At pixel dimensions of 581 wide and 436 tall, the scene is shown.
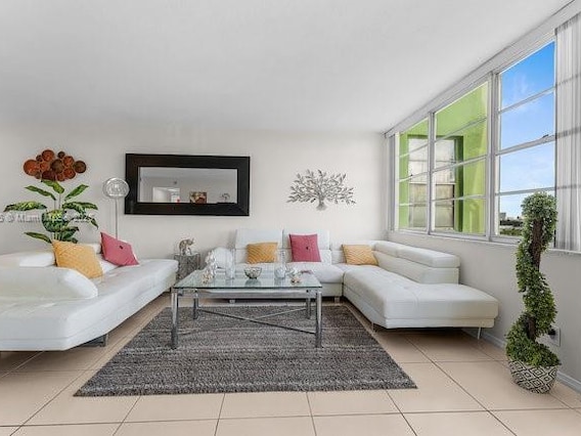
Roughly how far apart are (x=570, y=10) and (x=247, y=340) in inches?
133

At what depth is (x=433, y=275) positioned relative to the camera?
326 centimetres

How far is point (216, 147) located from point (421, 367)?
4.06m

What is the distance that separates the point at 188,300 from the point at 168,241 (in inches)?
50.0

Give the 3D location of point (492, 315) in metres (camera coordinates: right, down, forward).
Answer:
(1.67, 0.81, 2.74)

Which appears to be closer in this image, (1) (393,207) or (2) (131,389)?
(2) (131,389)

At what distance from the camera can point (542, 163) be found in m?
2.61

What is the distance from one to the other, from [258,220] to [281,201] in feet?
1.59

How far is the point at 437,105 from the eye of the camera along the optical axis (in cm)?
393

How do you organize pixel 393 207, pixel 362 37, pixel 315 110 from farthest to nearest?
1. pixel 393 207
2. pixel 315 110
3. pixel 362 37

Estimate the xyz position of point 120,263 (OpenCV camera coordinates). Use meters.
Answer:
(-2.20, 0.58, 4.12)

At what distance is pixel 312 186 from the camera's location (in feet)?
17.0

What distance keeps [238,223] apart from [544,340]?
3.87 m

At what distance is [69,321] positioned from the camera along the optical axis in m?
2.13

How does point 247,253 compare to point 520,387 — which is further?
point 247,253

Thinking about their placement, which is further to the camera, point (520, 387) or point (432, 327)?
point (432, 327)

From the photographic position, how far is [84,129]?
191 inches

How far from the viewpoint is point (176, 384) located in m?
2.07

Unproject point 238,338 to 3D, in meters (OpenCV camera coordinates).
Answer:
(-0.46, 1.06, 2.85)

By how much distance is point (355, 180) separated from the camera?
528 cm

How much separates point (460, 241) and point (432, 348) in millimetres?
1203

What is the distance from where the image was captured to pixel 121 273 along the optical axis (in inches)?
140

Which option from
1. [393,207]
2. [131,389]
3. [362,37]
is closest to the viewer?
[131,389]
